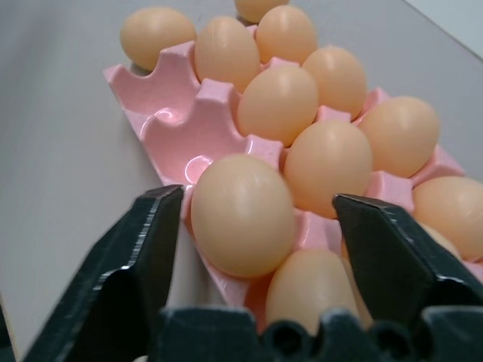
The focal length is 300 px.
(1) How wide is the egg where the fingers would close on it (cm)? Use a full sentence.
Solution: The egg is roughly 3.7 cm across.
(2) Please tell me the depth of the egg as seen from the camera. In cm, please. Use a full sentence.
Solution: The egg sits 10.1 cm from the camera.
